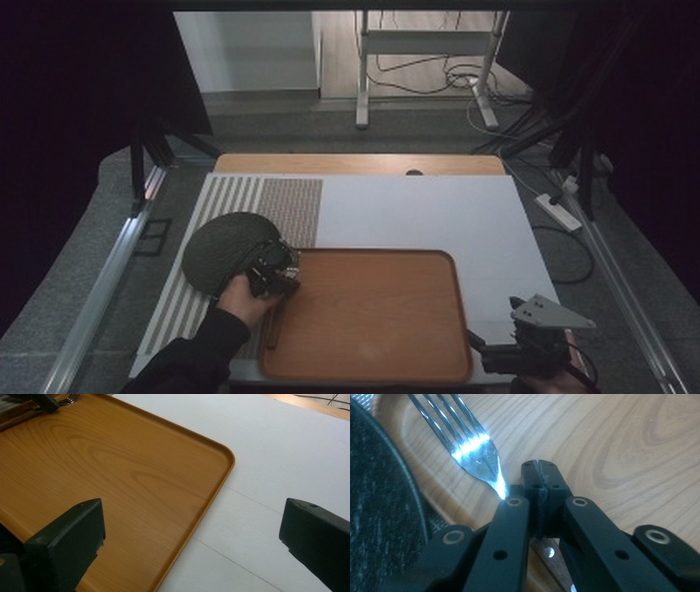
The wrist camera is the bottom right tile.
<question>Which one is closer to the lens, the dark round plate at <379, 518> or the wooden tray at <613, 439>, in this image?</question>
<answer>The dark round plate.</answer>
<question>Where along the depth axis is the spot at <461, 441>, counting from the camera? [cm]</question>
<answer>10.2 cm.</answer>
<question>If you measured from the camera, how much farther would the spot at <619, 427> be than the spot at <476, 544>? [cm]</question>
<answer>5.0 cm.</answer>
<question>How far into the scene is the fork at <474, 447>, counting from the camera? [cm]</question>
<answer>10.2 cm.</answer>
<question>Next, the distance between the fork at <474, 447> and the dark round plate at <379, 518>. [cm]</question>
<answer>5.8 cm.</answer>
